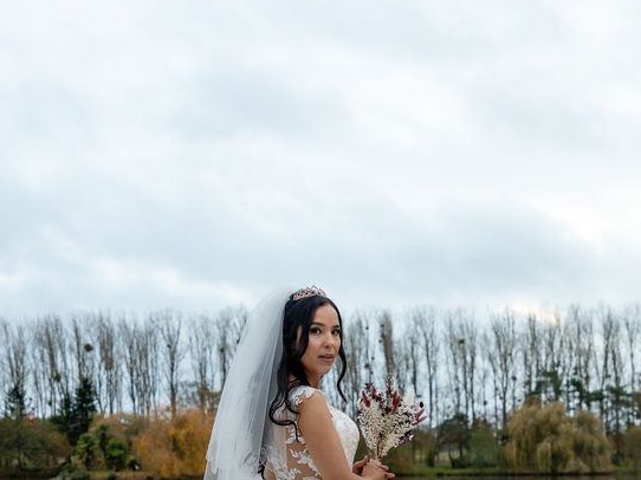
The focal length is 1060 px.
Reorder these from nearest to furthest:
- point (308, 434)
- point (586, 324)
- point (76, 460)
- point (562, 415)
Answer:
point (308, 434), point (562, 415), point (76, 460), point (586, 324)

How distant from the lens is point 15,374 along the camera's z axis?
59.5 meters

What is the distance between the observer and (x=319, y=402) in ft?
12.0

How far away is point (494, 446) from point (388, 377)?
137 ft

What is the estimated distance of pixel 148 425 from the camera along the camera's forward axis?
45987 millimetres

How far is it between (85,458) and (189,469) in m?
6.94

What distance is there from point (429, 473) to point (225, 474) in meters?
42.4

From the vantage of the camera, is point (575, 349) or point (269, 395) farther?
point (575, 349)

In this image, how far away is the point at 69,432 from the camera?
2063 inches

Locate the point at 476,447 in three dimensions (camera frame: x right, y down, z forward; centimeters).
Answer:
(656, 876, 4476)

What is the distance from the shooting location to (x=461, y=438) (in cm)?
4820

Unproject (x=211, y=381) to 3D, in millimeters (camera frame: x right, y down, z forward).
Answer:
(-6074, 7849, 58983)

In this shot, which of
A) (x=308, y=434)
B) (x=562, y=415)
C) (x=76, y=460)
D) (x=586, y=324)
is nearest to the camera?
(x=308, y=434)

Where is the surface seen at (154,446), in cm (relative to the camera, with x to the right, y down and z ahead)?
(-685, 851, 4379)

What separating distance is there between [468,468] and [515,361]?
1273cm

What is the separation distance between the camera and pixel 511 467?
1670 inches

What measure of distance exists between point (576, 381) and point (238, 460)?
5068 centimetres

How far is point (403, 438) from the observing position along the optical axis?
383cm

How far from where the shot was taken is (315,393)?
145 inches

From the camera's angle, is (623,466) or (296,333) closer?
(296,333)

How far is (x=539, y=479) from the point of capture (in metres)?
39.9

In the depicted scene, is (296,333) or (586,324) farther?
(586,324)

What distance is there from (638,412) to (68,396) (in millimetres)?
28536
